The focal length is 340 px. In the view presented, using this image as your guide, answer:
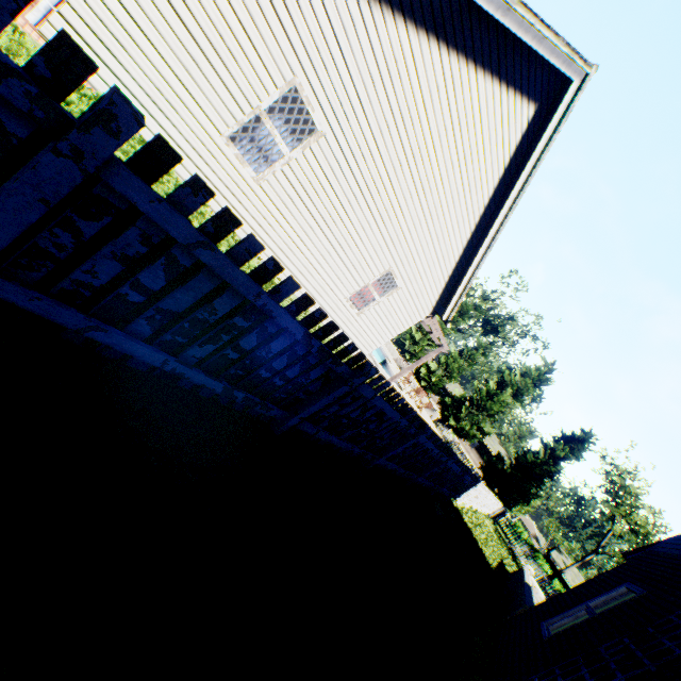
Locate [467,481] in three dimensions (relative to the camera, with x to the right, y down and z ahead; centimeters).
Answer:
(420, 466, 1125)

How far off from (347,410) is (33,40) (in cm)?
571

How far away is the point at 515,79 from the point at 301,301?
7.67 metres

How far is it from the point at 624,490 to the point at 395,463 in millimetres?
51075

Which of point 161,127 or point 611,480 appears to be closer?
point 161,127

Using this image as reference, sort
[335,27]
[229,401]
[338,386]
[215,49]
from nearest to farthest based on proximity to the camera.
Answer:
[229,401], [338,386], [215,49], [335,27]

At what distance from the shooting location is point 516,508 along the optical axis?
195ft

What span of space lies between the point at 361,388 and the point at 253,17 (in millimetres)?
5383

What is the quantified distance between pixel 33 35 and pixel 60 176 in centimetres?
482

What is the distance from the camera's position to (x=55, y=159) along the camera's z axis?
1.30 metres

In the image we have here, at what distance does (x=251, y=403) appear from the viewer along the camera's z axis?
3.09 m

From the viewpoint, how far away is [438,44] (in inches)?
232

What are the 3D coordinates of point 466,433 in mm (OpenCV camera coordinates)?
(13227, 9767, 35719)

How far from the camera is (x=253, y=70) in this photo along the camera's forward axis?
17.1 ft

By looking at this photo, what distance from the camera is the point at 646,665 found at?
116 inches

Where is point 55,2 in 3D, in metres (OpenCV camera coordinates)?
(-3.42, -4.06, 4.09)

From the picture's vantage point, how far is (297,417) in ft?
11.5

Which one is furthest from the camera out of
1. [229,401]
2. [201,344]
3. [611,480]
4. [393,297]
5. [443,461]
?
[611,480]

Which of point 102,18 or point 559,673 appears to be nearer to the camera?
point 559,673

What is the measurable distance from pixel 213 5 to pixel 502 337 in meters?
54.2

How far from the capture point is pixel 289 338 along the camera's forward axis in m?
2.70

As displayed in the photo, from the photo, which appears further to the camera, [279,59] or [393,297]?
[393,297]

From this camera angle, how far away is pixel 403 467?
22.8 feet
